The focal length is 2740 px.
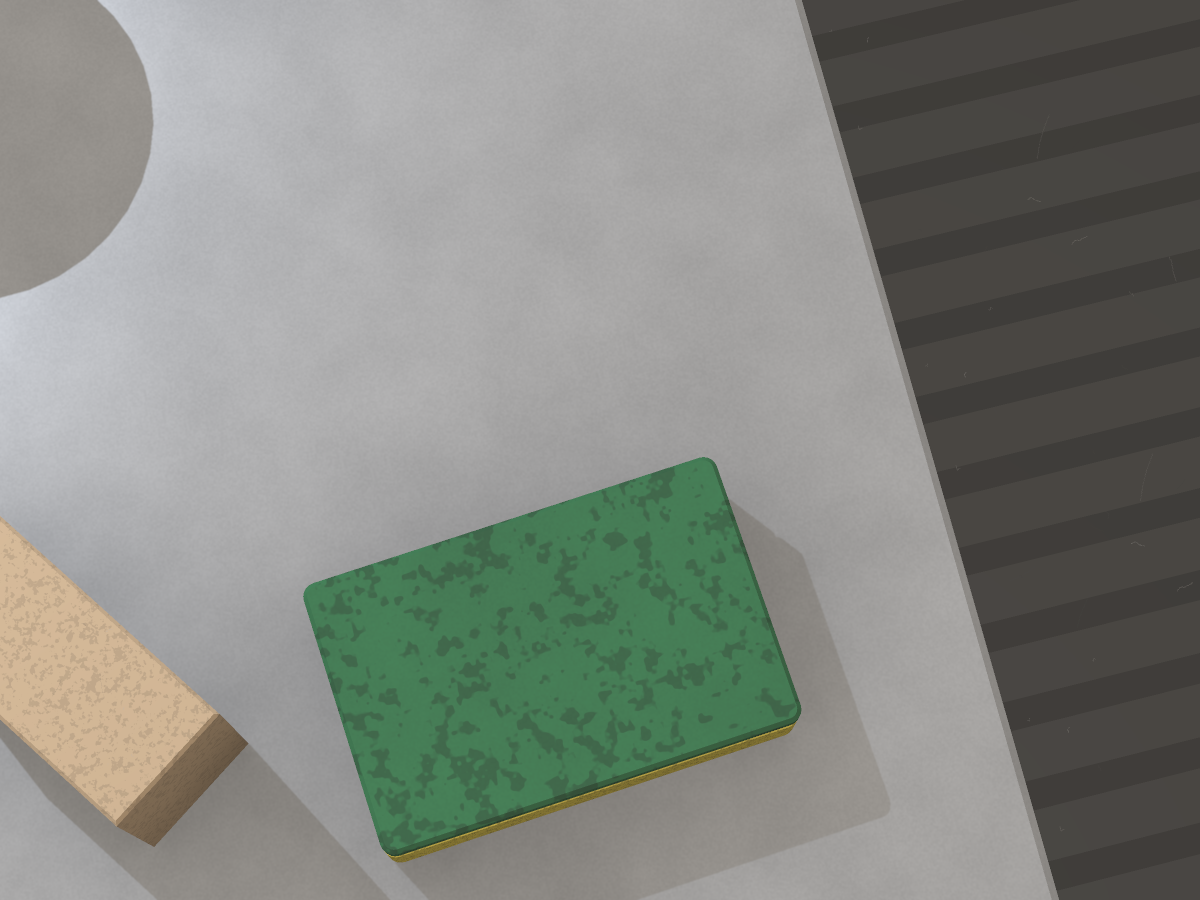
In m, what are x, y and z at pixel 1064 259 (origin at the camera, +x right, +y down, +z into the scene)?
(0.260, -0.107, 1.532)

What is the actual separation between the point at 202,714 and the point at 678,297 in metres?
0.157

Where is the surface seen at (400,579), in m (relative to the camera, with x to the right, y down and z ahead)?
(-0.044, 0.029, 0.610)

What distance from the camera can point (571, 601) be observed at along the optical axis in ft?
1.997

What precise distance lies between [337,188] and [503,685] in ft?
0.435

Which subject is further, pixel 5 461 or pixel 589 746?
pixel 5 461

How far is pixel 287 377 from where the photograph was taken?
2.118 feet

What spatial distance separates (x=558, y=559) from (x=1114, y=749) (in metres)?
0.915

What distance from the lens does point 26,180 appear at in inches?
25.84

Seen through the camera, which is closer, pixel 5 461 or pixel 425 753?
pixel 425 753

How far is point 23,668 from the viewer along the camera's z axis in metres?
0.577

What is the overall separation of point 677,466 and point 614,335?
4.7 cm

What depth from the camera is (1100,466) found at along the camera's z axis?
4.938 feet

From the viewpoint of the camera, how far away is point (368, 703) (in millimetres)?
603

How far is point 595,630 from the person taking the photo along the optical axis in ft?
1.992

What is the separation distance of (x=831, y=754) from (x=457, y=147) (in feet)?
0.559

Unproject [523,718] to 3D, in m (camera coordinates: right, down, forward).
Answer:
(-0.017, 0.059, 0.603)

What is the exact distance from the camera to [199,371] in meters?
0.646

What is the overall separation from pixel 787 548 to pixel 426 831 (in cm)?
10.9

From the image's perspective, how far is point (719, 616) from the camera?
0.608 m
